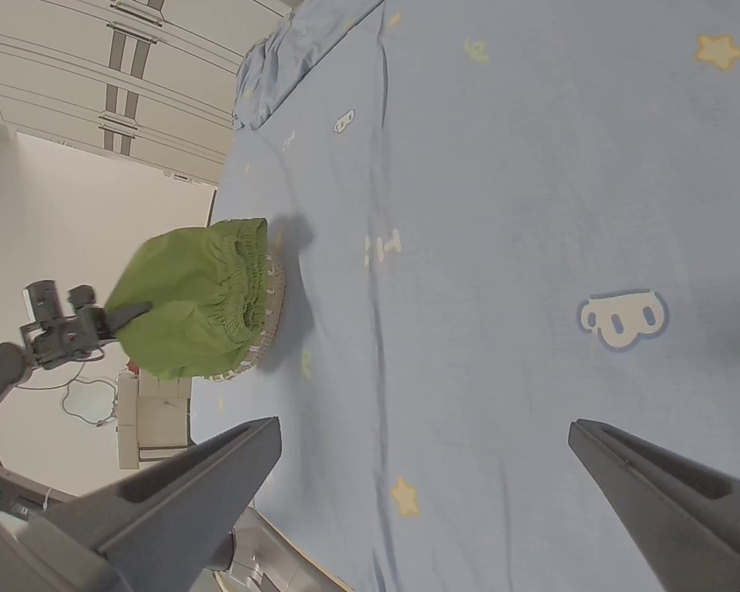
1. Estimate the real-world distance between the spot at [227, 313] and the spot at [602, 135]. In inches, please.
18.4 inches.
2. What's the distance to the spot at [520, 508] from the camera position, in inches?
7.1 inches.
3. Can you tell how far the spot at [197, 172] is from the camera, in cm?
208.1 centimetres.
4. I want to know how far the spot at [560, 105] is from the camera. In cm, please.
18.9 centimetres.
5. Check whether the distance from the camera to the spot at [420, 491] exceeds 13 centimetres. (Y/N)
Y.
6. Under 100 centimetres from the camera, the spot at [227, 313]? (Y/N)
Y.
